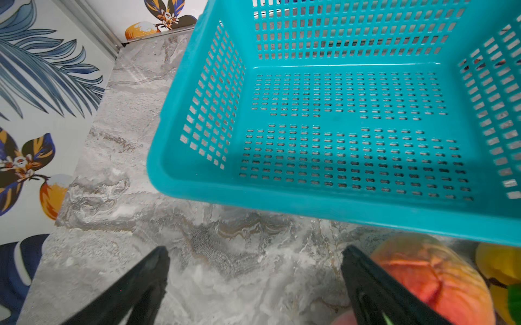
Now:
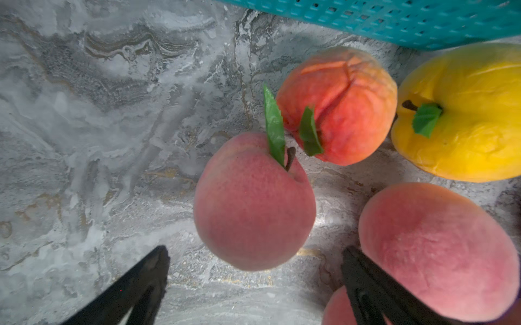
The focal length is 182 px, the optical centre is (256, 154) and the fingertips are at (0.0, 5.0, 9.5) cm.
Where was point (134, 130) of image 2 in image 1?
[248, 297]
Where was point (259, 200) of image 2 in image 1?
out of view
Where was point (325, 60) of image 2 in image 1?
[409, 257]
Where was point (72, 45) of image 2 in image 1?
[210, 230]
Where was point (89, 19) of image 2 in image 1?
[222, 212]
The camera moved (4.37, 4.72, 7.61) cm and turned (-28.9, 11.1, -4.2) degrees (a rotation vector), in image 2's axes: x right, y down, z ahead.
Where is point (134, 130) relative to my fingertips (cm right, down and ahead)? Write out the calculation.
Match in image 1: (248, 297)
Lens distortion: small
Without the rotation = (248, 297) rotated by (28.9, -11.1, 4.2) degrees = (211, 184)
Parallax in x = 211 - 134 = 77 px
Pixels from centre = 211 - 256 = -45 px
Depth = (focal length · move right - pixels from centre · move ahead) / parallax = (182 · 4.37 - (-45) · 7.61) / 77 = (795.34 - (-342.45)) / 77 = 1137.79 / 77 = 14.8 cm
Right of the camera ≈ -9.9 cm
Down from the camera ≈ -1.8 cm
From the fingertips = (right, down, depth) - fingertips = (-9.9, -1.8, 14.8) - (0.0, 5.0, 9.5) = (-9.9, -6.8, 5.3) cm
Between the fingers? no
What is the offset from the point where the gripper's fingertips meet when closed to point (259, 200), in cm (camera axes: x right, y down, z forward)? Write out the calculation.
Match in image 1: out of view, so can't triangulate
Estimated depth ≈ 8.9 cm
Right of the camera ≈ 0.2 cm
Down from the camera ≈ 2.1 cm
From the fingertips = (right, down, depth) - fingertips = (0.2, 2.1, 8.9) - (0.0, 5.0, 9.5) = (0.2, -2.9, -0.6) cm
Between the fingers? no
